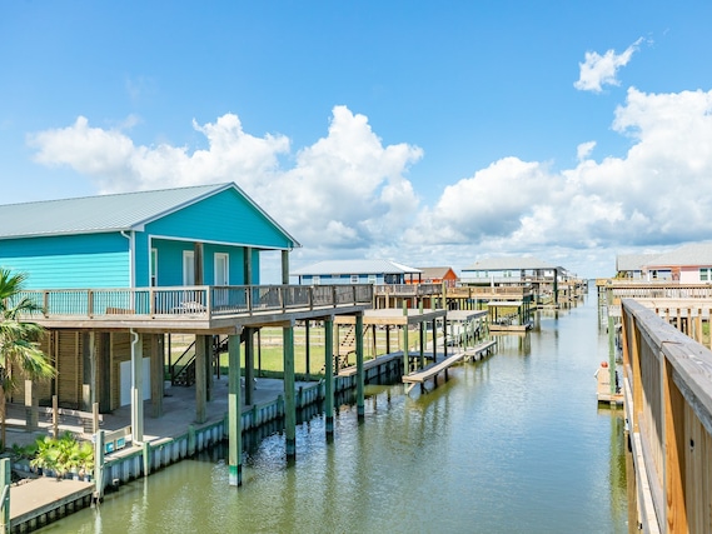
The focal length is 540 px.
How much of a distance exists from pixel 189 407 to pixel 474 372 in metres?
18.7

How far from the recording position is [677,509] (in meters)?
3.05

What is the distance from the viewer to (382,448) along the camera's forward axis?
19.2 m

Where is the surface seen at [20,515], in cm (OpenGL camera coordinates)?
(-752, -559, -1242)

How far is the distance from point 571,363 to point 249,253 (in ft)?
75.2

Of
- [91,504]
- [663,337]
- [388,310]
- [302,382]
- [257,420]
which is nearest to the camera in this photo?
[663,337]

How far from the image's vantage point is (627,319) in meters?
8.82

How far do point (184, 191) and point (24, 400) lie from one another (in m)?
9.82

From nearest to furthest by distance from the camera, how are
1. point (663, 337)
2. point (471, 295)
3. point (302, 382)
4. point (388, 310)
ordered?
point (663, 337)
point (302, 382)
point (388, 310)
point (471, 295)

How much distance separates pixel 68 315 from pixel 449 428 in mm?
14309

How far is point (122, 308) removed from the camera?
16669 mm

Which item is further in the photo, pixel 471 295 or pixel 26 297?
pixel 471 295

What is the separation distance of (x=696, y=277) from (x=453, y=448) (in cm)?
4748

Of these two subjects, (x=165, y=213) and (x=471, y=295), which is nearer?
(x=165, y=213)

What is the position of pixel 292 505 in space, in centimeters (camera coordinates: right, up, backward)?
(-170, -638, -1454)

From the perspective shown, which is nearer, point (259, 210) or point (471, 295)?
point (259, 210)

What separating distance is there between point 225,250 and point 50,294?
7.66 metres

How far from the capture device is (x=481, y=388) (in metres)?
28.9

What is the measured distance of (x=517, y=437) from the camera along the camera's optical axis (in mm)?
20069

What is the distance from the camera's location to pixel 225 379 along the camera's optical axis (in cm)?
2785

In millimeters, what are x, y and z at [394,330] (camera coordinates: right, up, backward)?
(3689, -6045, -51252)

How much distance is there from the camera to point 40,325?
1667cm

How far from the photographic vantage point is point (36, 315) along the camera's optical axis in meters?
16.8
